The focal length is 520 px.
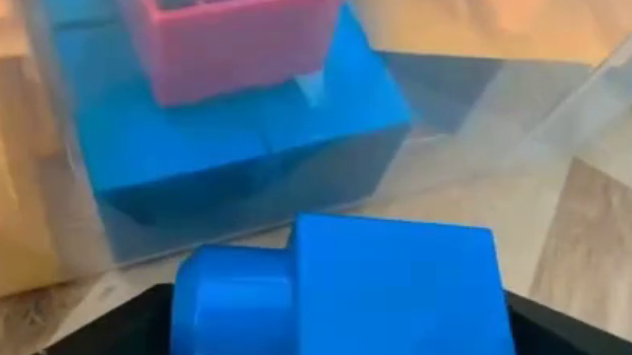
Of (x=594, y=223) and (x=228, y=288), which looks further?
(x=594, y=223)

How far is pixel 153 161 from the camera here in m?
0.08

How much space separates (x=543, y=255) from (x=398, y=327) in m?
0.07

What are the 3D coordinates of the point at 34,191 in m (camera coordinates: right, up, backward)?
(-0.044, -0.002, -0.078)

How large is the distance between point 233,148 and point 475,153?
66 millimetres

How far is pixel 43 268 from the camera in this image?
0.10 m

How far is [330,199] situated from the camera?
119 mm

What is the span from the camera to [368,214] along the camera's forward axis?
0.427ft

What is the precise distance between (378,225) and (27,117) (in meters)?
0.06

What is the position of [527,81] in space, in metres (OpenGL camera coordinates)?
(0.042, 0.019, -0.107)

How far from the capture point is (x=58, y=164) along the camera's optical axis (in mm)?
76

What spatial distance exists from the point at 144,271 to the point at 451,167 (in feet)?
0.25

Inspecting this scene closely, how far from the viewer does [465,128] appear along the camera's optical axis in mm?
114

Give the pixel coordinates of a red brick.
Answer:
(228,10)

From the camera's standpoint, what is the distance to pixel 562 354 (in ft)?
0.26

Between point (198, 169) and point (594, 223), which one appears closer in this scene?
point (198, 169)

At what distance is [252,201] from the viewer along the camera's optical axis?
0.10 m

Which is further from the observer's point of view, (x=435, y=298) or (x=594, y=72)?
(x=594, y=72)
